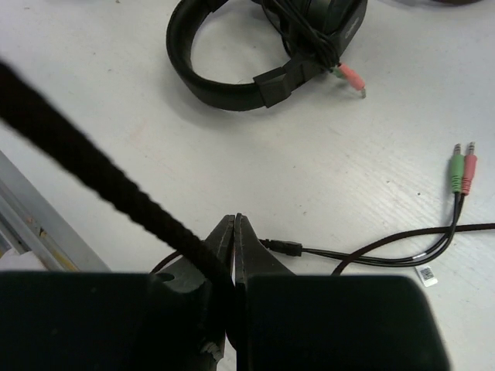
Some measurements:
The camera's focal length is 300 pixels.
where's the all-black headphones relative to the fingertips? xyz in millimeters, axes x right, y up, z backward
(61, 142, -84)

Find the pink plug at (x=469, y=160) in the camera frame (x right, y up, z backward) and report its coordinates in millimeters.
(175, 23, -236)

